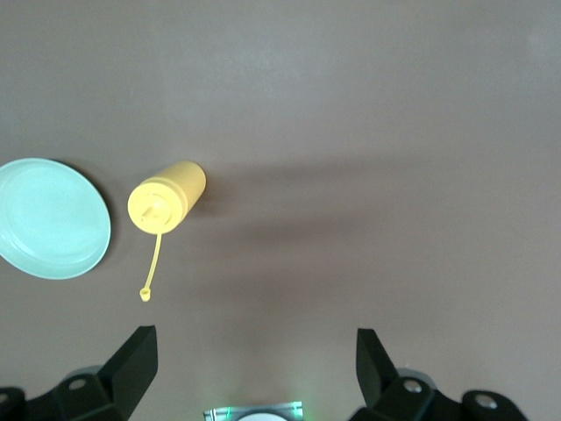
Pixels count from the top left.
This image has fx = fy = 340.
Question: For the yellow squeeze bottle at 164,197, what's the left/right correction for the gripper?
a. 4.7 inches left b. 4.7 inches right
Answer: a. 4.7 inches left

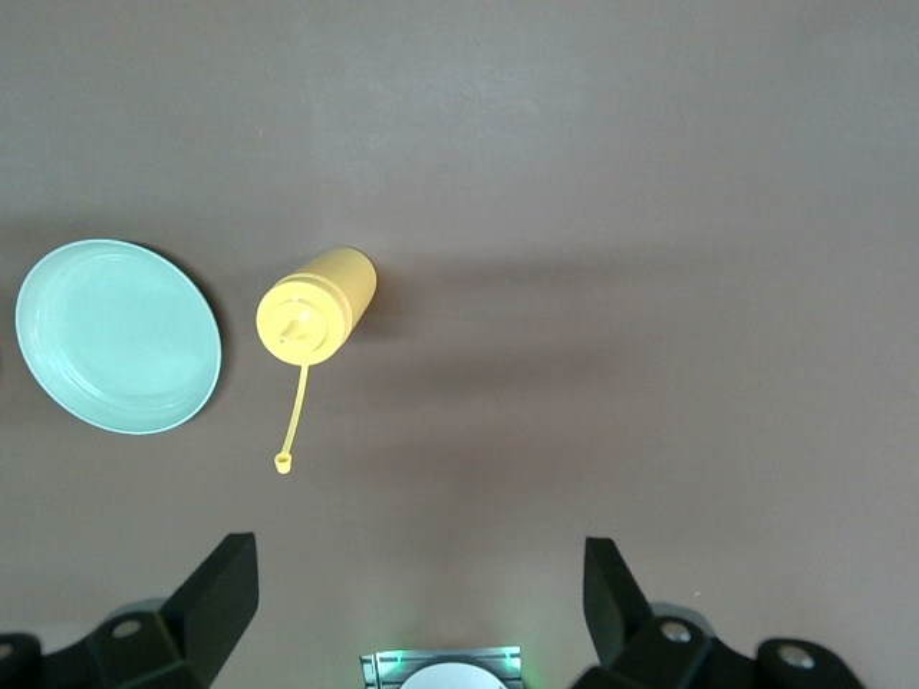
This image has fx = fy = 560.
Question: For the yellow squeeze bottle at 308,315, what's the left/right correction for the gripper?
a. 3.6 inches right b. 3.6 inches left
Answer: b. 3.6 inches left

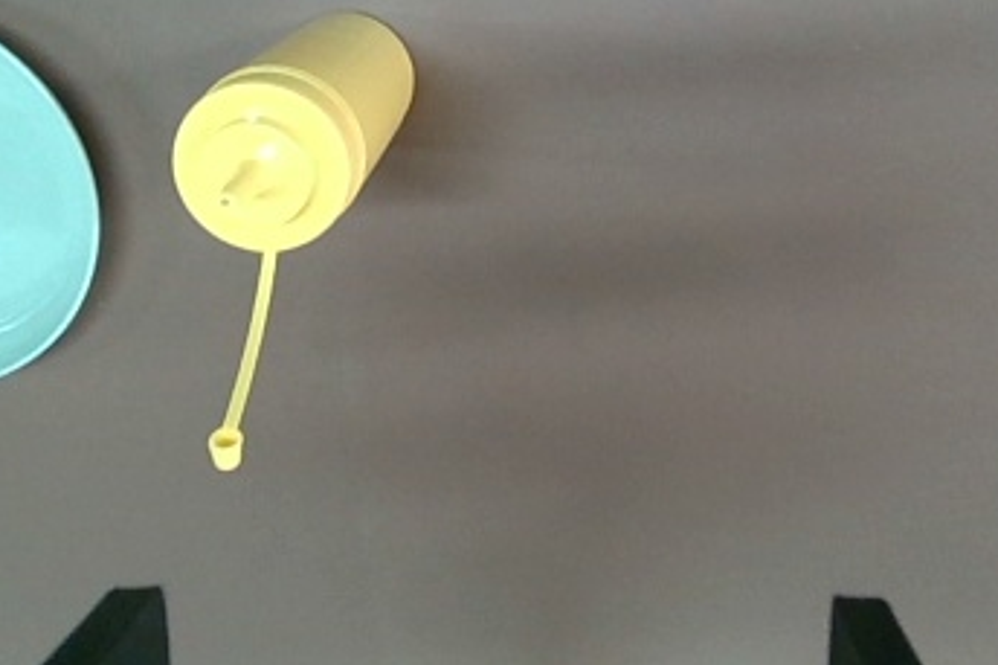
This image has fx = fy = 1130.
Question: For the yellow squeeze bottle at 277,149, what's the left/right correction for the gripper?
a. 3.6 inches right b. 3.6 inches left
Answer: b. 3.6 inches left

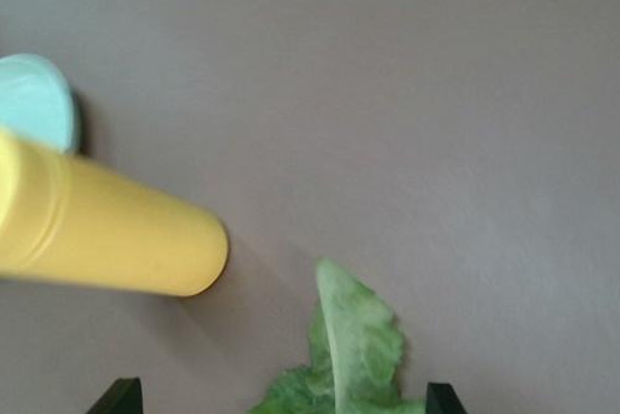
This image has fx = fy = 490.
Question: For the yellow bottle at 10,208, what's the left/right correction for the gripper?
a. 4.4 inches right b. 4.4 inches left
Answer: b. 4.4 inches left

